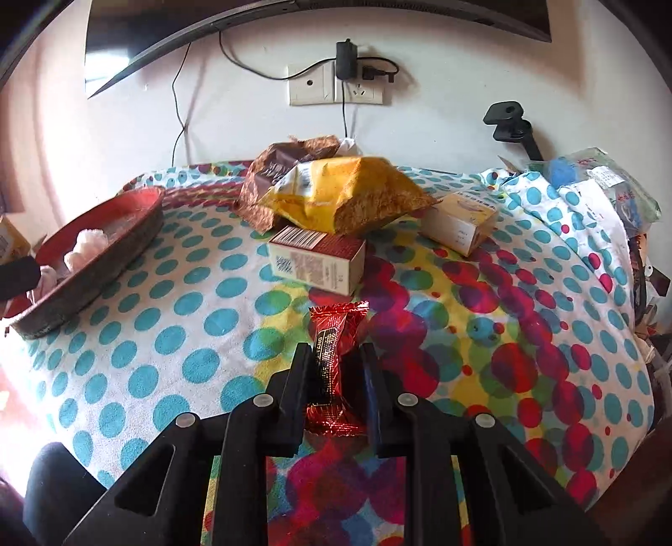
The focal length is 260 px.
Input: Which of the yellow carton near [460, 219] and the brown snack bag near [276, 167] is at the front, depth-wise?
Output: The yellow carton
Input: Which of the wall socket near [336, 85] and the dotted tablecloth near [167, 328] is at the front, depth-wise?
Output: The dotted tablecloth
Input: Which of the red foil snack wrapper near [336, 336] and the yellow snack bag near [348, 193] is at the front, depth-wise?
Output: The red foil snack wrapper
Input: Which of the brown-and-white small box near [315, 261] and the point at [463, 354] is at the front, depth-wise?
Output: The point at [463, 354]
Input: Which of the point at [251, 338] and the point at [389, 234] is at the front, depth-wise?
Output: The point at [251, 338]
